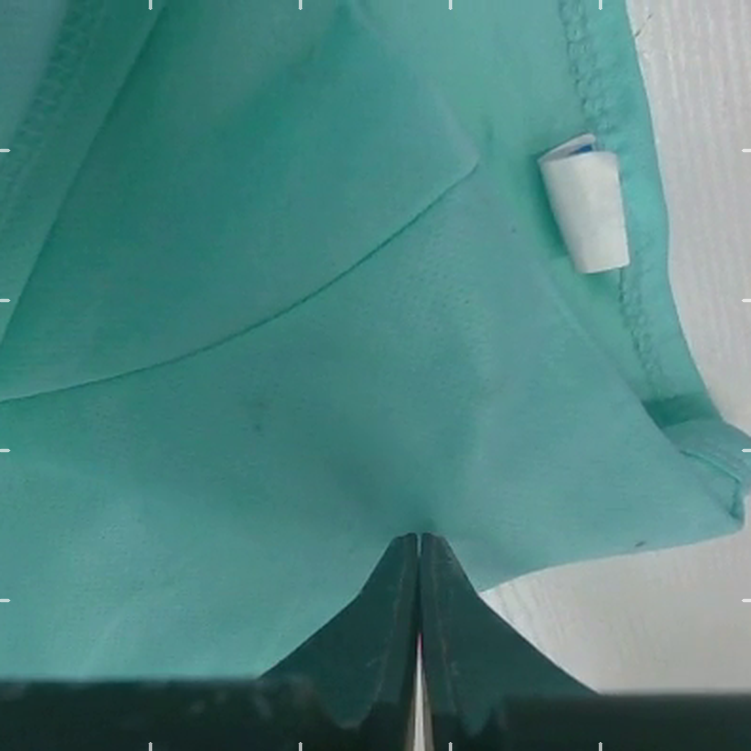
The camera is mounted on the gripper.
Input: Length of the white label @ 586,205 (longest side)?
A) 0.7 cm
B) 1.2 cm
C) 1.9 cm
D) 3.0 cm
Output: D) 3.0 cm
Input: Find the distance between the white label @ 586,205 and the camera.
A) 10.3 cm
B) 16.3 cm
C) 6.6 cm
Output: B) 16.3 cm
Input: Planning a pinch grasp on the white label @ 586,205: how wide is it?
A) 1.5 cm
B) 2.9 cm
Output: A) 1.5 cm
